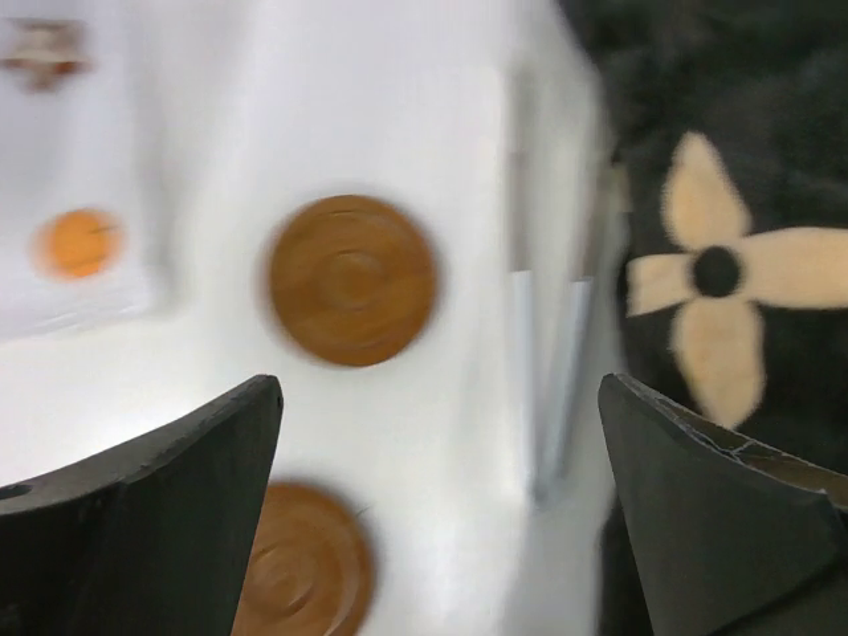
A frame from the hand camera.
Which edge of the photo, right or left, is the orange disc at [82, 232] farther from?
(1) left
(2) right
(2) right
Fill the blank with right or left so the sentence is incorrect for the camera view: 'The gripper is not to the ___ of the orange disc at [82, 232].'
(1) right
(2) left
(1) right
